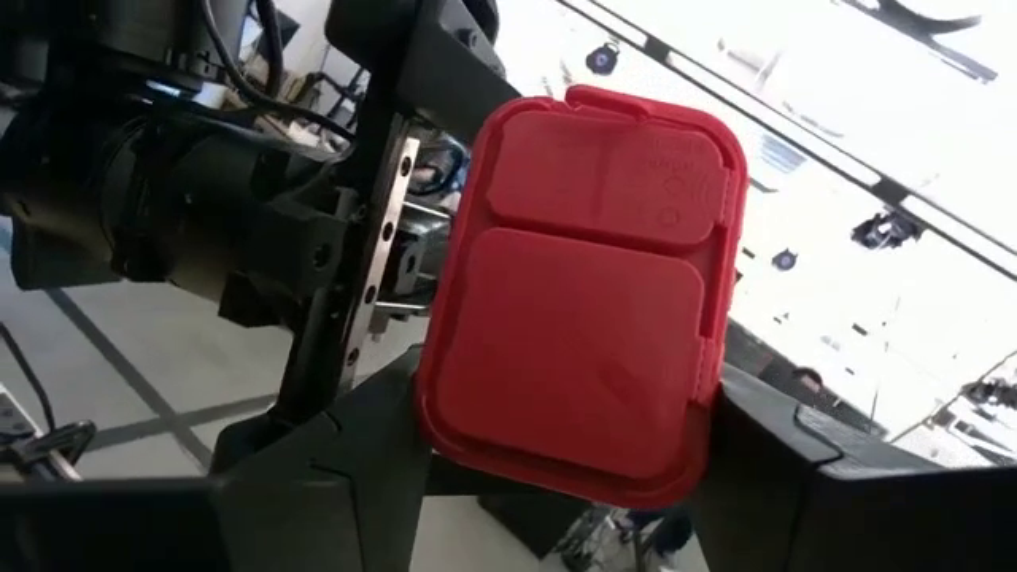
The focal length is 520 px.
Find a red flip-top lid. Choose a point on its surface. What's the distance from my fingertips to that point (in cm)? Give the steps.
Where the fingertips would meet: pixel (556, 370), depth ≈ 10.9 cm
Red flip-top lid: pixel (569, 372), depth ≈ 8.1 cm
Ahead = object depth - fingertip depth = 8.1 - 10.9 = -2.8 cm
Right of the fingertips ≈ -0.1 cm
Down from the fingertips ≈ -0.4 cm
Total distance = √(ahead² + right² + down²) = √((-2.8)² + (-0.1)² + (-0.4)²) = 2.8 cm
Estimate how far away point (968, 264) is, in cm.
277.6
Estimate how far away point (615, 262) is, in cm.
8.1
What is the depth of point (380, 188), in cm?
15.3
